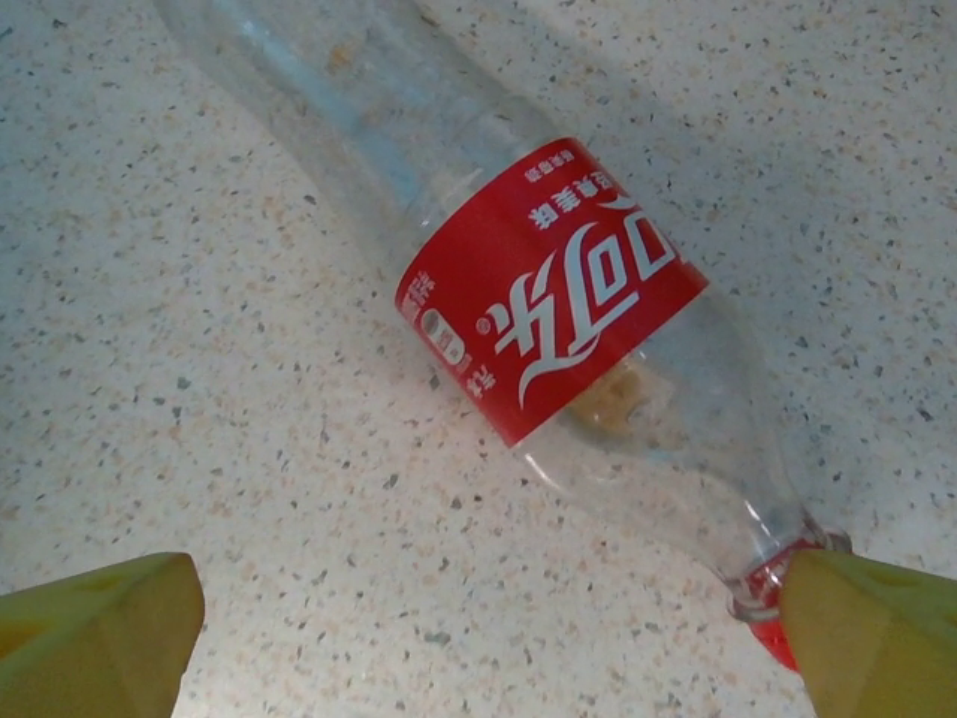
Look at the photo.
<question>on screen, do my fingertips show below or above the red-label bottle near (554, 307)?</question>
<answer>below</answer>
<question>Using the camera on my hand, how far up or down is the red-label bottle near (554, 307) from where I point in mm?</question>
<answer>30 up</answer>
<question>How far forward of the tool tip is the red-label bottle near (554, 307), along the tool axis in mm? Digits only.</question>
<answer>44</answer>
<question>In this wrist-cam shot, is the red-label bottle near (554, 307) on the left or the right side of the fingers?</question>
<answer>right</answer>
